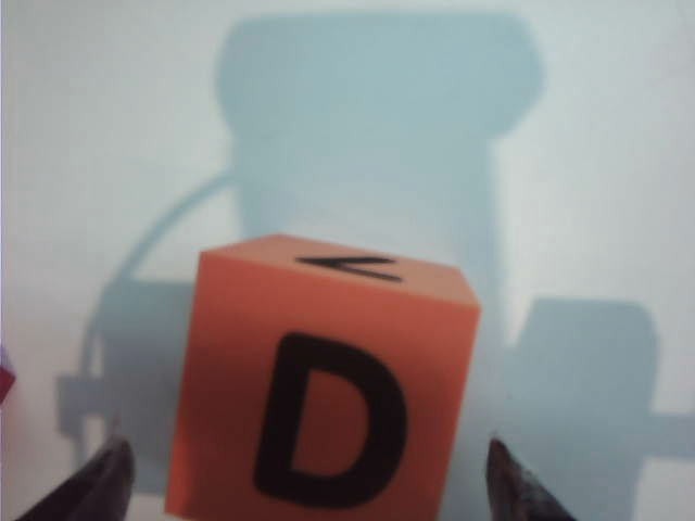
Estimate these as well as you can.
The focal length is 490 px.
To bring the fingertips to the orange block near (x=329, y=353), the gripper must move 5 mm right, 22 mm up and 3 mm forward.
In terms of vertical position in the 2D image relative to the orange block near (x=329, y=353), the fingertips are further down.
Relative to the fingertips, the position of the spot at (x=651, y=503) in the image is lower.
